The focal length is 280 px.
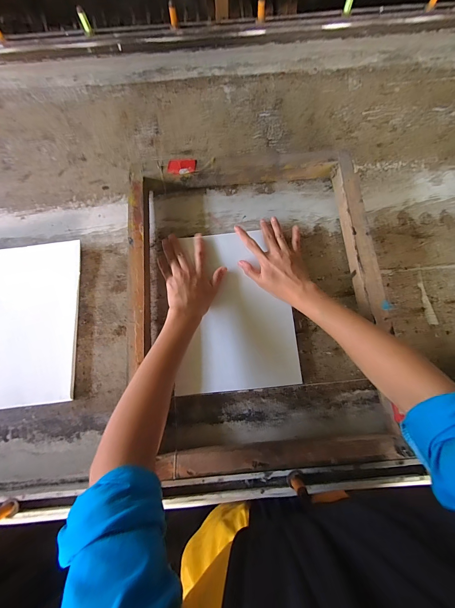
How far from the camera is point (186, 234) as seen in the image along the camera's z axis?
0.52 m

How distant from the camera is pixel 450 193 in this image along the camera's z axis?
0.54m

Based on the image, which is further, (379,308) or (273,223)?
(273,223)

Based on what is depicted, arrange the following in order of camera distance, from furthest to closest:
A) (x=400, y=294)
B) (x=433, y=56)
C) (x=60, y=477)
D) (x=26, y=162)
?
1. (x=433, y=56)
2. (x=26, y=162)
3. (x=400, y=294)
4. (x=60, y=477)

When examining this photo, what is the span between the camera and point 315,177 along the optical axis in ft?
1.73

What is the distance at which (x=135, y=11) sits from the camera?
118.7 cm

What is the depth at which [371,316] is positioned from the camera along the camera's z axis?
0.43 metres

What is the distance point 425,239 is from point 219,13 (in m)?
1.01

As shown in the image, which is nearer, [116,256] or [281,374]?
[281,374]

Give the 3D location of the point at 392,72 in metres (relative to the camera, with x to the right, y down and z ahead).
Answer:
(0.360, -0.505, 0.615)

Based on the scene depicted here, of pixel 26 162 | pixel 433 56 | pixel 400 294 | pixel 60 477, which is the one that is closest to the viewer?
pixel 60 477

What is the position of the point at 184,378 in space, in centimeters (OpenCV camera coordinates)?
(-6.8, 11.8, 44.4)

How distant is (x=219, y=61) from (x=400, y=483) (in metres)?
0.86

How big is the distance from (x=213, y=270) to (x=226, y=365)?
0.16m

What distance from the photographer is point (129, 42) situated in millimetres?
626

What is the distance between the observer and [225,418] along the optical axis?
0.44m

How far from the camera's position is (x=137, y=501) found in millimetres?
238

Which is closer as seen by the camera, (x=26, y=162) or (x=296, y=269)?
(x=296, y=269)

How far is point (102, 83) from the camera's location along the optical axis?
24.20 inches

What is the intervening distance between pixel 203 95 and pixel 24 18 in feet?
4.25

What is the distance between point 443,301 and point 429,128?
0.36 metres

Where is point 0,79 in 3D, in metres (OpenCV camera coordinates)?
(-0.502, -0.496, 0.620)

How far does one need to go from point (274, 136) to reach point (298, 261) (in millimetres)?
293
